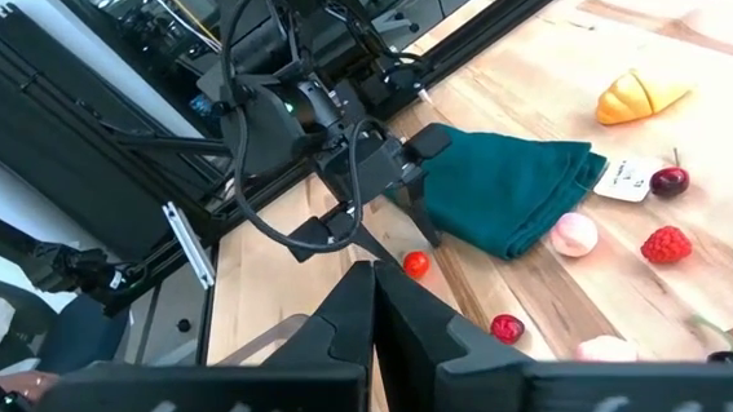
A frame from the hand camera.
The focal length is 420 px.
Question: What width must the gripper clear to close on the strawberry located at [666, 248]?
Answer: 1.1 inches or so.

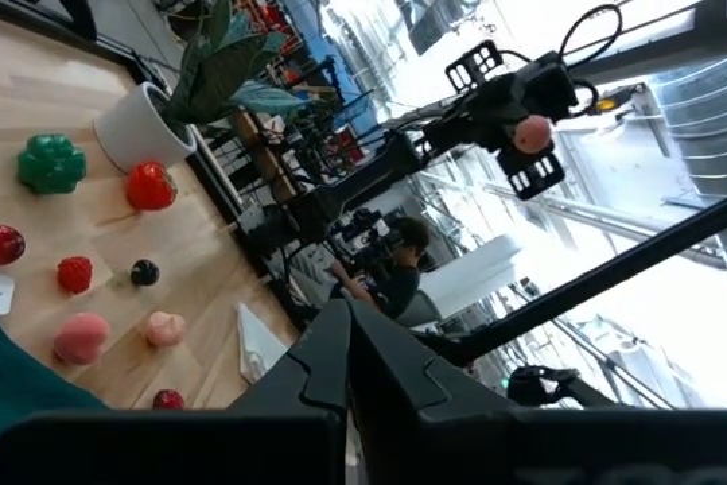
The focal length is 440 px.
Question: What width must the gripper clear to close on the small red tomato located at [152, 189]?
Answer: 2.0 inches or so.

